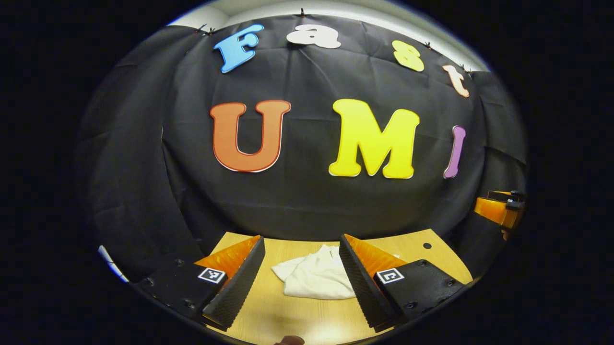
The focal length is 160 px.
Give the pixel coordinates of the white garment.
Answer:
(314, 278)

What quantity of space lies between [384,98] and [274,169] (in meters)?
0.316

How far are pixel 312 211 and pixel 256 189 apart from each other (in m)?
0.159

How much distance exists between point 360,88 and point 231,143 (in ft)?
1.097

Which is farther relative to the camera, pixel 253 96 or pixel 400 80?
pixel 253 96

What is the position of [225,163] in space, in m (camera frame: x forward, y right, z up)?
(0.349, -0.205, 0.036)

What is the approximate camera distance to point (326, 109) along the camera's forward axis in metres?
0.323

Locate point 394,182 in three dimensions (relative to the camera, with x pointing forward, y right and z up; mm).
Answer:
(329, 213, -19)

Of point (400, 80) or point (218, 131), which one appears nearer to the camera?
point (400, 80)

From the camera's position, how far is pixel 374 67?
23.4cm

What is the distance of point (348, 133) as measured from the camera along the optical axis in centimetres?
32.0

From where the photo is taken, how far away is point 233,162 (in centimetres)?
35.1

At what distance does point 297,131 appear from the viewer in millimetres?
344

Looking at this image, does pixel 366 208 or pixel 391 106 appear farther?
pixel 366 208

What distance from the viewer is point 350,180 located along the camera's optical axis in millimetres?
357

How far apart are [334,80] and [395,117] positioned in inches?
6.73

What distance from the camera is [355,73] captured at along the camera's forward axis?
0.261 m

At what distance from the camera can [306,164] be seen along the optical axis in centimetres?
35.8

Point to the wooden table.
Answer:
[422,254]
